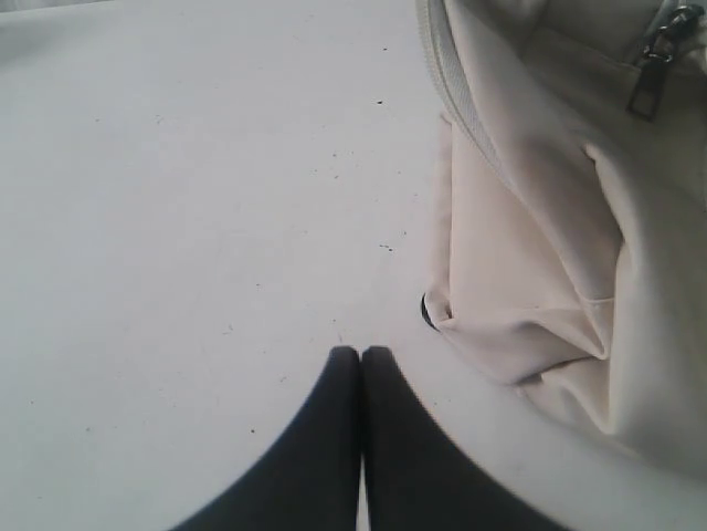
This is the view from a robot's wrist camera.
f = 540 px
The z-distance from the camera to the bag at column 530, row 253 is 210 millimeters.
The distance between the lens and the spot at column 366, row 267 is 292 millimeters.
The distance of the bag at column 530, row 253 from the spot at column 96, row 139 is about 357 millimeters.
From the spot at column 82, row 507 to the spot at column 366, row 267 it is 165 millimeters.
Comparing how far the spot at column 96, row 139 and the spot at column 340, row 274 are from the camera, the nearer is the spot at column 340, row 274.
